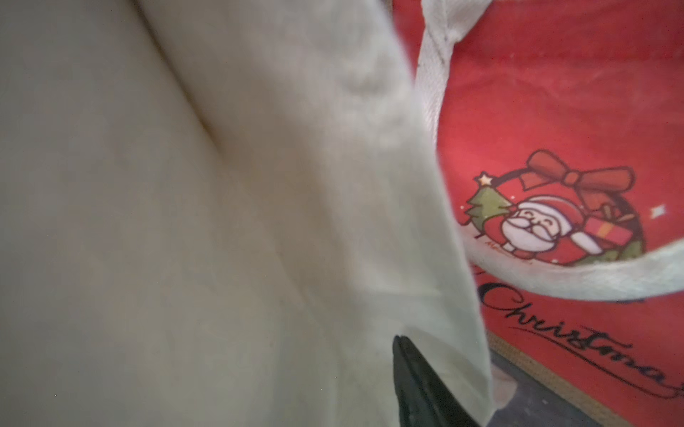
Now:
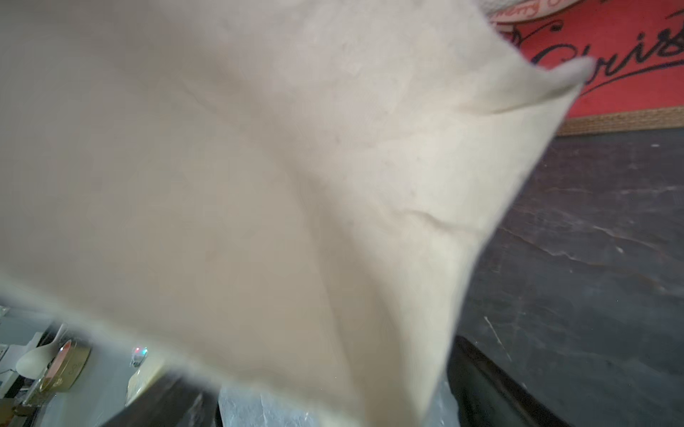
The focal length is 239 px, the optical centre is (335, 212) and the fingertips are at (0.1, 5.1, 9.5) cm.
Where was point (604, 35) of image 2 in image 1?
[543, 304]
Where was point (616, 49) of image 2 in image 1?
[546, 318]
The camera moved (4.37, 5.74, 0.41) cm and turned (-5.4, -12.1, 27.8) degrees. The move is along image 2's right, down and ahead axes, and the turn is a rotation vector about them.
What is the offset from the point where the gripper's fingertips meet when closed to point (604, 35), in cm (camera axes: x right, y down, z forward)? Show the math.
Same point in image 1: (543, 304)
Lens distortion: small, but non-square pixels can throw off triangulation
Estimated depth ≈ 14.1 cm
Right of the camera ≈ 15.9 cm
Down from the camera ≈ -9.8 cm
From the fingertips = (right, down, depth) - fingertips = (15.9, -9.8, 14.1) - (0.1, 5.1, 9.5) = (15.8, -14.9, 4.6) cm
Would the fingertips close on that exact spot? no
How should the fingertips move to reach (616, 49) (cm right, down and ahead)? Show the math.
Same point in image 1: (546, 318)
Lens distortion: small, but non-square pixels can throw off triangulation
Estimated depth ≈ 14.2 cm
Right of the camera ≈ 16.7 cm
Down from the camera ≈ -9.0 cm
From the fingertips = (right, down, depth) - fingertips = (16.7, -9.0, 14.2) - (0.1, 5.1, 9.5) = (16.6, -14.1, 4.7) cm
Would the fingertips close on that exact spot? no
